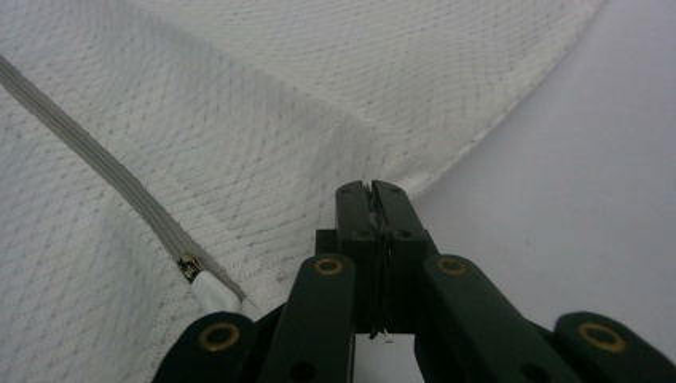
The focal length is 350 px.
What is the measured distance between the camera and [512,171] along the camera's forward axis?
155mm

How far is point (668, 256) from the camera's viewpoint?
141 mm

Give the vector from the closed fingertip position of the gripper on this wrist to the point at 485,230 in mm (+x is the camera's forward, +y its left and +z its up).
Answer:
(32, -53, -10)

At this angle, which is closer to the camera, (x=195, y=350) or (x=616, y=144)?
(x=195, y=350)

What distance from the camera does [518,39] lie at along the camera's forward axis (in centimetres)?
19.0

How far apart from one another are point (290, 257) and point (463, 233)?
7.2cm

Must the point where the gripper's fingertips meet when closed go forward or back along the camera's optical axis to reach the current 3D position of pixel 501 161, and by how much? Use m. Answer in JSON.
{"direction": "forward", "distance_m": 0.045}

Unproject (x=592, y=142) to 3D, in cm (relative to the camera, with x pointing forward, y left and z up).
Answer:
(16.2, -12.0, 2.3)

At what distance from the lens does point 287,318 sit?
0.187 ft

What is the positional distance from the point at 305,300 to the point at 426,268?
0.084 ft

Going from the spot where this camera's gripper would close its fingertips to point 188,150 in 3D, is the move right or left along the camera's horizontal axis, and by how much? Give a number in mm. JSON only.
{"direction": "left", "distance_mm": 80}

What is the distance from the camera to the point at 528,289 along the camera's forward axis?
0.445 feet

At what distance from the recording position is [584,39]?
18.7 centimetres

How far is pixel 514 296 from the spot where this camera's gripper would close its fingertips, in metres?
0.073

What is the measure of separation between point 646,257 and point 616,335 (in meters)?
0.119

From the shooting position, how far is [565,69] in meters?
0.178

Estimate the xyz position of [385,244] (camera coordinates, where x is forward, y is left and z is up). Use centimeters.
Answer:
(7.9, -1.1, -1.2)

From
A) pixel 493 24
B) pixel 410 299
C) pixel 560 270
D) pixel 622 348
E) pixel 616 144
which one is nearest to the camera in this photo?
pixel 622 348

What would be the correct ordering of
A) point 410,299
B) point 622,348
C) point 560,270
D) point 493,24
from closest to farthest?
point 622,348
point 410,299
point 560,270
point 493,24

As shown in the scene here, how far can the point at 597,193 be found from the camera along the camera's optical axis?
0.152 m

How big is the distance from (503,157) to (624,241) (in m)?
0.059

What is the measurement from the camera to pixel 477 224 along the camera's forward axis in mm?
146

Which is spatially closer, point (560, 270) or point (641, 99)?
point (560, 270)

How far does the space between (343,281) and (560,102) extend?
162 millimetres

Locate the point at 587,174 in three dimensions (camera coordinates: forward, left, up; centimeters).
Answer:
(15.5, -11.3, 0.7)

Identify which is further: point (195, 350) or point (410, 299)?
point (410, 299)

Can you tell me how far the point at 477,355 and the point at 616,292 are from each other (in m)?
0.125
